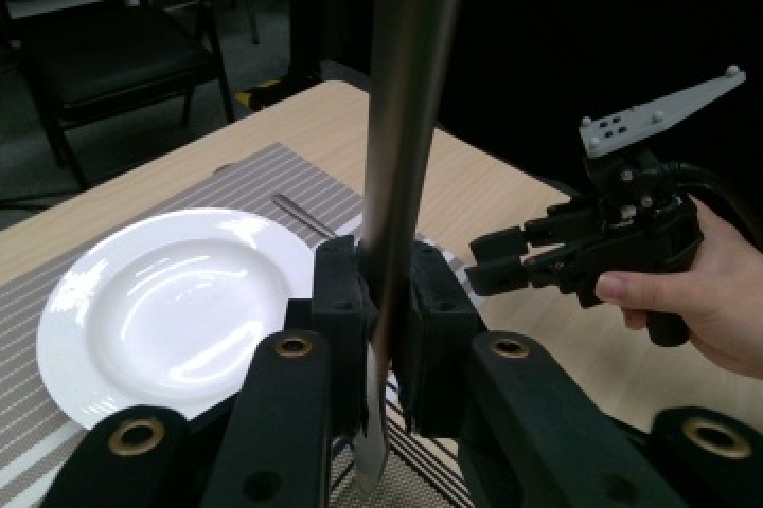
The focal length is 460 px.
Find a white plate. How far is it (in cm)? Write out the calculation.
Location: (166, 303)
Edge pixels: (82, 425), (242, 211)
Size in the image = √((242 − 82)² + (425 − 211)²) = 267 px
Physical size ≈ 20.6 cm
Depth = focal length × physical size / size in the image = 460 × 20.6 / 267 = 35.5 cm
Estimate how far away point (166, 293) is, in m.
0.382
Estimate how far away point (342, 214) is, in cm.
47.0
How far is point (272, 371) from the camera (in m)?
0.065
